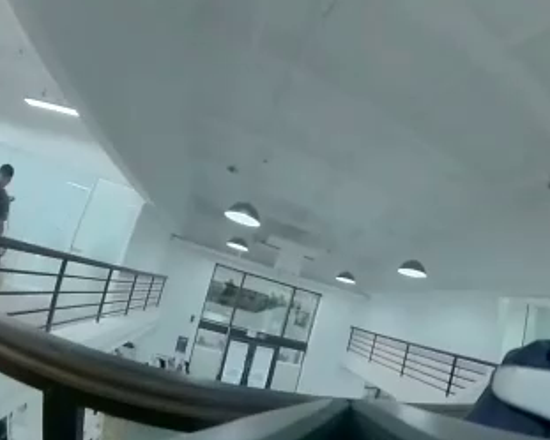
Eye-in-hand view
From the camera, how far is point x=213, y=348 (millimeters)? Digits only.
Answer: 6675
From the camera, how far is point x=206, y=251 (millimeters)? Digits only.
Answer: 6961
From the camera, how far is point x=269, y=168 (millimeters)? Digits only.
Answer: 4615
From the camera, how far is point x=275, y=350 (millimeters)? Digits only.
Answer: 7109
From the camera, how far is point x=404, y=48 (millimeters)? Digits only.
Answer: 1963
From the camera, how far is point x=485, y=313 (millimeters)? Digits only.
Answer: 3582
